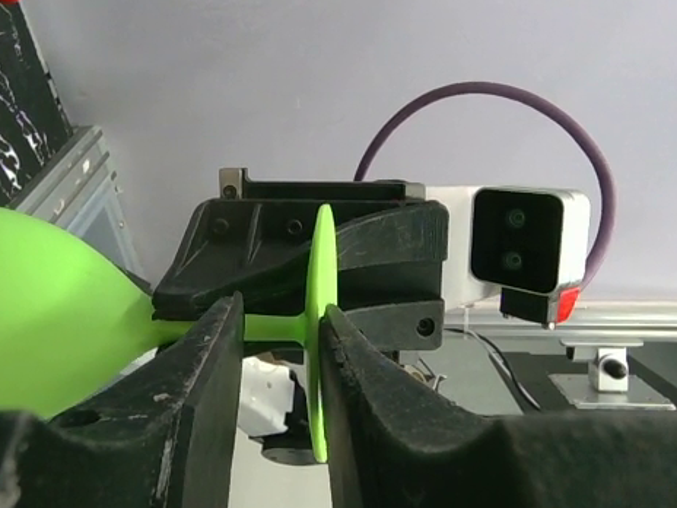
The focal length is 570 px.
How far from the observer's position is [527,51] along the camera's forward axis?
575 mm

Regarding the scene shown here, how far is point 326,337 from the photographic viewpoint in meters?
0.12

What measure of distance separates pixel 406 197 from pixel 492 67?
1.325 feet

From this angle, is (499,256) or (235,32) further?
(235,32)

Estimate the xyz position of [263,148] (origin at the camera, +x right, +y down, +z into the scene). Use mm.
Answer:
(-88, -124, 664)

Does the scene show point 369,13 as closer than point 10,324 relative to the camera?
No

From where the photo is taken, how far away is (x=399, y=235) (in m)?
0.22

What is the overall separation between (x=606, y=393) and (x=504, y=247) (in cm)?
62.2

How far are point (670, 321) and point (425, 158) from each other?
389 millimetres

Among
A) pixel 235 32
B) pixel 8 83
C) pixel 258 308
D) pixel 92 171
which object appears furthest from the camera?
pixel 92 171

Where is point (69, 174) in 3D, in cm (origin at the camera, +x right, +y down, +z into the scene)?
(-29.9, -8.8, 60.8)

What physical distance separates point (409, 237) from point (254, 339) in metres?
0.08

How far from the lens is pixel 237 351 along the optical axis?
0.12 m

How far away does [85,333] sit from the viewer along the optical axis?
15.8cm

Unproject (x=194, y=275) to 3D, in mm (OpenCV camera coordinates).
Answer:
(-47, 7, 185)

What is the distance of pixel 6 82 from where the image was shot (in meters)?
0.50

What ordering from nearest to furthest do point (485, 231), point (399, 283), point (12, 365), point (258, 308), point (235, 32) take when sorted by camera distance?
point (12, 365) → point (258, 308) → point (399, 283) → point (485, 231) → point (235, 32)

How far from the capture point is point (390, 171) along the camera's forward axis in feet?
2.22

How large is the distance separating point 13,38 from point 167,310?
1.606 feet

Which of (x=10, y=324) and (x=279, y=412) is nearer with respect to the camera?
(x=10, y=324)

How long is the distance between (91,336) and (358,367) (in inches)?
3.85

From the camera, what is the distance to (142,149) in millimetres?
674

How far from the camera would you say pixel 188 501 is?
0.07 meters
